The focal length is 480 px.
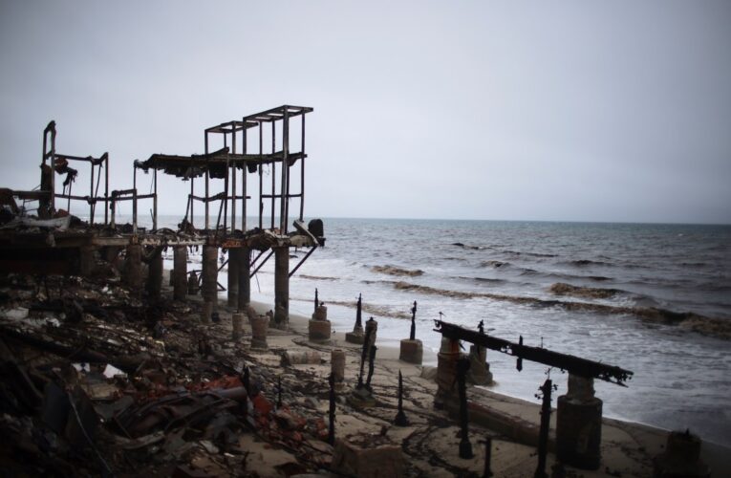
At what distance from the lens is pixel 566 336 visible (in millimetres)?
18766

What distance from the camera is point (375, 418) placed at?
866 cm

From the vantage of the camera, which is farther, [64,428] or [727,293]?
[727,293]

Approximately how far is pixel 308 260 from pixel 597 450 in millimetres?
45701

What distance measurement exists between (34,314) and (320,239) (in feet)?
34.1

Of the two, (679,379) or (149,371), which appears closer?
(149,371)

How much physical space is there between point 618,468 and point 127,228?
19752 mm

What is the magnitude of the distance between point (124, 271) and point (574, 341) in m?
16.7

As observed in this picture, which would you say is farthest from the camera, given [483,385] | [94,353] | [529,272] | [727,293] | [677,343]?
[529,272]

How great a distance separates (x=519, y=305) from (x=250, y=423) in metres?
22.4

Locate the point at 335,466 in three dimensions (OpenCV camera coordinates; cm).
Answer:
(-35, 269, 567)

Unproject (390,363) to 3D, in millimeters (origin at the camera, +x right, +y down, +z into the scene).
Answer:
(677, 3399, 13031)

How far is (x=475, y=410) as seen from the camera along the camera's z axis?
8.81 m

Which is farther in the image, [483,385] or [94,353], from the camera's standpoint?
[483,385]

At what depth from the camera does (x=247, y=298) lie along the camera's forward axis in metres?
20.3

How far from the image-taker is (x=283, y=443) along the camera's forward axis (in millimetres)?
6500

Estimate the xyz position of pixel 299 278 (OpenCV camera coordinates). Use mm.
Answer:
(-4987, 2999, 36156)

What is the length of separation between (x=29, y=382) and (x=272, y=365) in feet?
21.6

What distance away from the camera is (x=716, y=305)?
27.2 meters

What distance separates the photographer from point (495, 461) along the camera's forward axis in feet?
23.9

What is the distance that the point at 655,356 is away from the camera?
15.8m

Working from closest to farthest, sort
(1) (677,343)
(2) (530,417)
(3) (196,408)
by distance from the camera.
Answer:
(3) (196,408) → (2) (530,417) → (1) (677,343)

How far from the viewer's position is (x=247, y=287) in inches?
798
